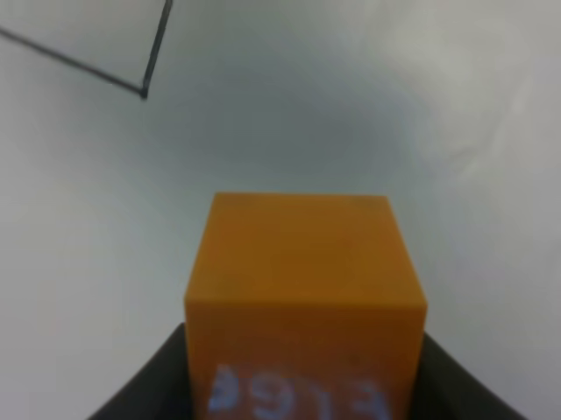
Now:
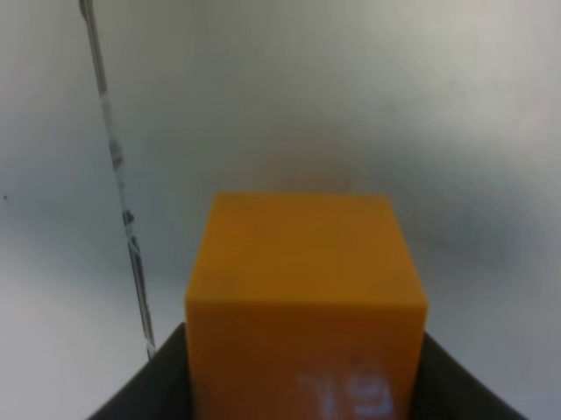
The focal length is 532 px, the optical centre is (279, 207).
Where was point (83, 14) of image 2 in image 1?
out of view
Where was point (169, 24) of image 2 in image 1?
out of view
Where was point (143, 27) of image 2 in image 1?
out of view
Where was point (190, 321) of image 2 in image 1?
on the gripper
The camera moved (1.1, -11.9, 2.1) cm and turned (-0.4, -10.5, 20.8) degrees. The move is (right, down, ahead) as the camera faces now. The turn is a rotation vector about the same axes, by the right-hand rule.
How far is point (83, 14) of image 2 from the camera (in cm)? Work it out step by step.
In image 1: out of view, so can't triangulate
Estimated depth ≈ 13.5 cm
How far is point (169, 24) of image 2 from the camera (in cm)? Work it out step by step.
In image 1: out of view, so can't triangulate
Estimated depth ≈ 13.4 cm
